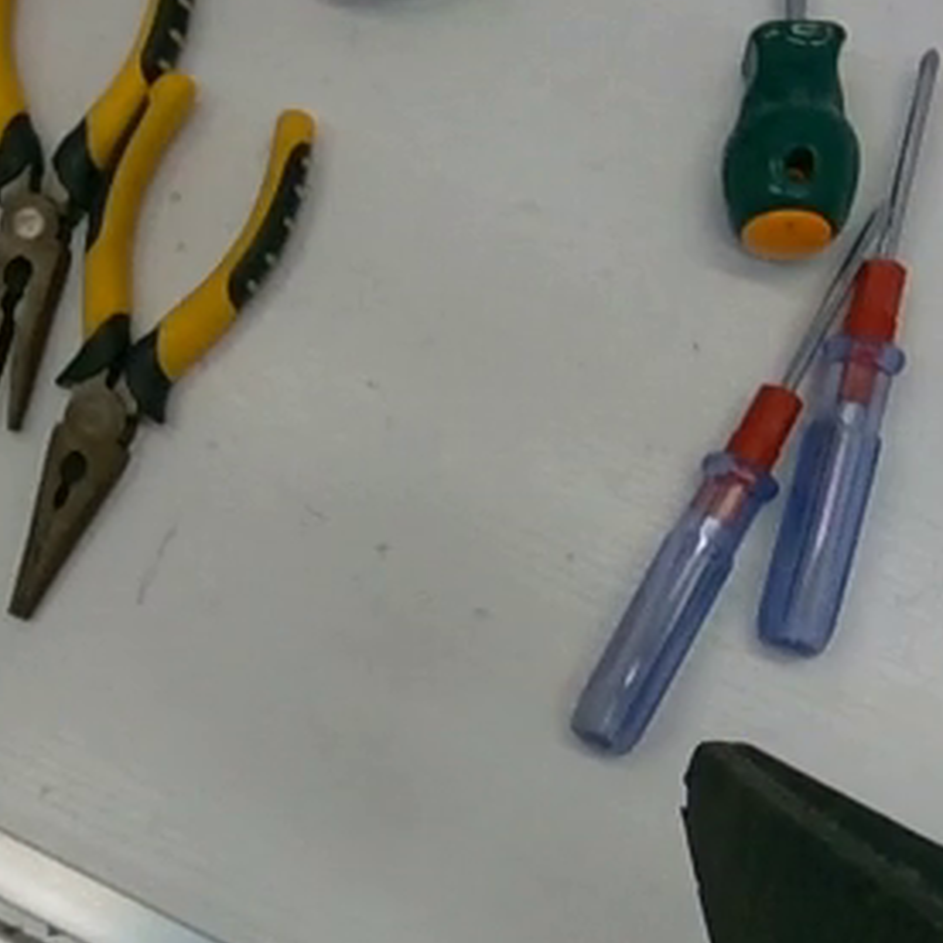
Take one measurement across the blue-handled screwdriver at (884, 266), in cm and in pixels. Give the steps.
Actual span ≈ 16.4 cm
Edges: (789, 651), (938, 54)
Span in pixels = √((938 - 789)² + (651 - 54)²) = 615 px
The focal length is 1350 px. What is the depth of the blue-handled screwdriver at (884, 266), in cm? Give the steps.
Depth = focal length · actual span / span in pixels = 1350 · 16.4 / 615 = 36.0 cm
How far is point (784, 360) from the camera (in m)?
0.353
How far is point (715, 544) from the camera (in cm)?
33.6
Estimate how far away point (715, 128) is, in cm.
36.6
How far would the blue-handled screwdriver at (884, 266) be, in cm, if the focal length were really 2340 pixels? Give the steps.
Depth = focal length · actual span / span in pixels = 2340 · 16.4 / 615 = 62.4 cm
